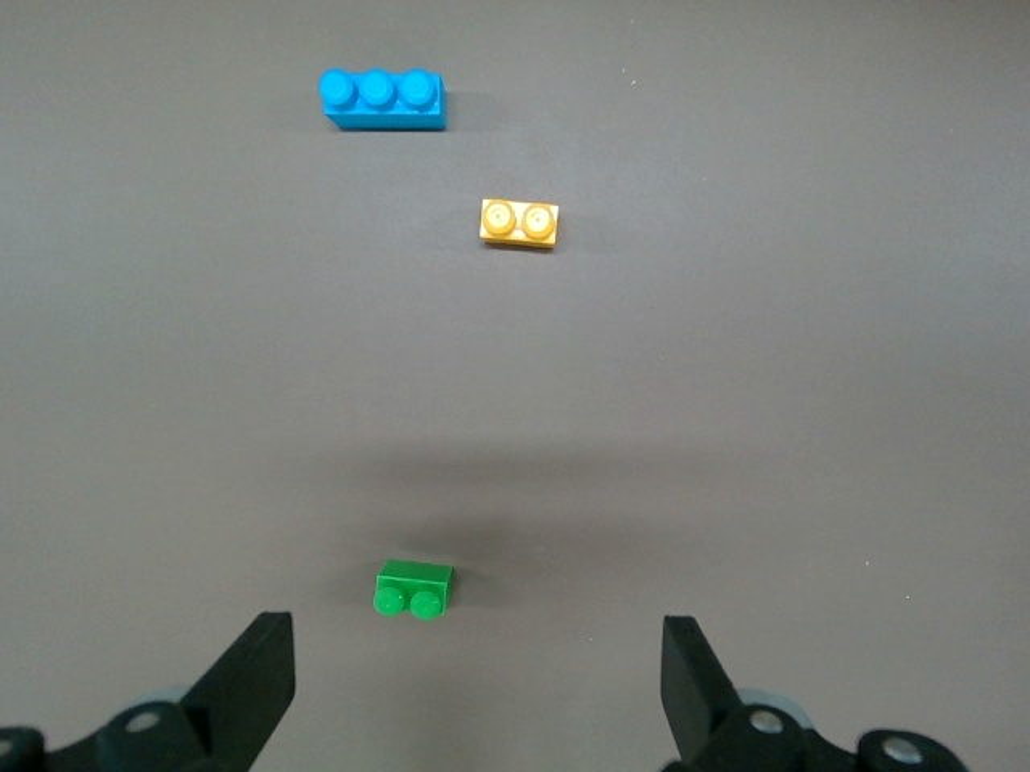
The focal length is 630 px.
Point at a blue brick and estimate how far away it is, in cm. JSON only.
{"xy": [380, 100], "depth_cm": 48.0}
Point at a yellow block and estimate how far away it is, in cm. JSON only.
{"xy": [517, 224], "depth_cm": 49.9}
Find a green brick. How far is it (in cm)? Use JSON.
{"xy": [416, 587], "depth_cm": 54.6}
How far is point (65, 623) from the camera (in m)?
0.595
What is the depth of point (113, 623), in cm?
59.5
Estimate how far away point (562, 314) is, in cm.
55.2
